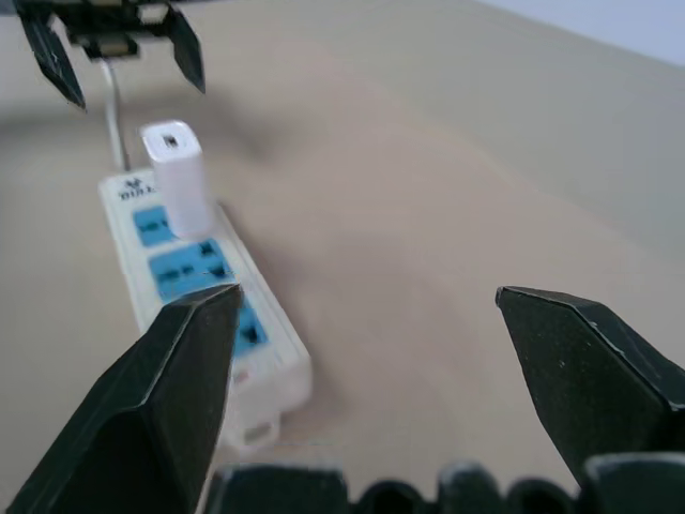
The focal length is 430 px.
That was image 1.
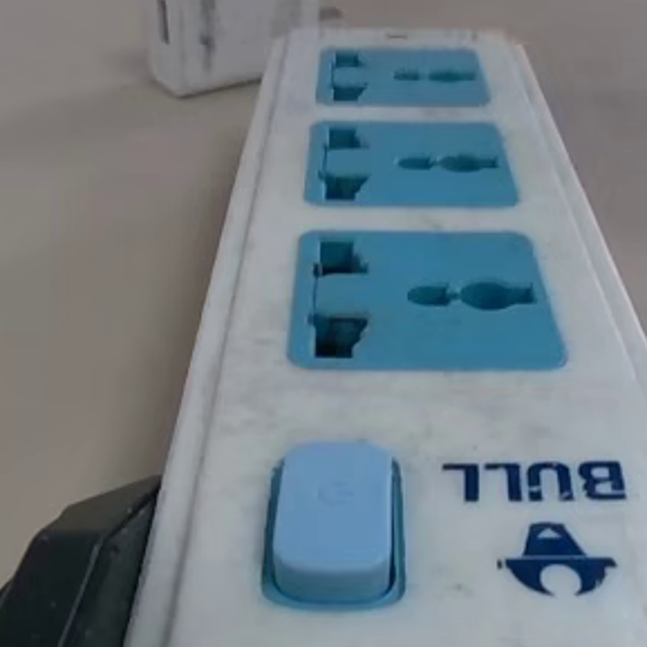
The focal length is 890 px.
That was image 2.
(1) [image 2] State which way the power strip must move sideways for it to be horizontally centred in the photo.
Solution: Left
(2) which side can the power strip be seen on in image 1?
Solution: Left
